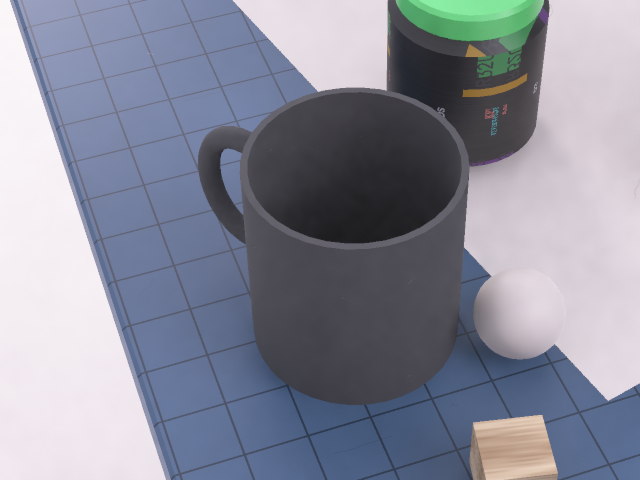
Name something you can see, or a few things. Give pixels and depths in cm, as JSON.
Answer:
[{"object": "mug", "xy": [348, 194], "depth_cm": 66.6}]

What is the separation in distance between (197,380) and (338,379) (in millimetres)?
65

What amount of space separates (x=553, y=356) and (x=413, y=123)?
12.2 cm

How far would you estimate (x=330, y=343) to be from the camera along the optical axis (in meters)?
0.605

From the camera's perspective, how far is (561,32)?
79.8cm

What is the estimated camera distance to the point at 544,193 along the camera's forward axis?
0.717m

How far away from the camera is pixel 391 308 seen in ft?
1.937

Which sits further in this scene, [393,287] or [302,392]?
[302,392]

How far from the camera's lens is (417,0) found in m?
0.667

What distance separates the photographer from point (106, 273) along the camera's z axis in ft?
2.263

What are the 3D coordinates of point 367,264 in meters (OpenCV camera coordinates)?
(0.018, 0.009, 0.568)

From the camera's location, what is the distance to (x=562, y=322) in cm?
63.1

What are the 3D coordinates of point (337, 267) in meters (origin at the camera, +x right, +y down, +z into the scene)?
(0.007, 0.011, 0.570)

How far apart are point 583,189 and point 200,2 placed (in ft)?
0.805

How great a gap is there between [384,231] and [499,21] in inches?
4.26

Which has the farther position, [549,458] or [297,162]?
[297,162]

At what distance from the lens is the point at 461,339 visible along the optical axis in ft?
2.158
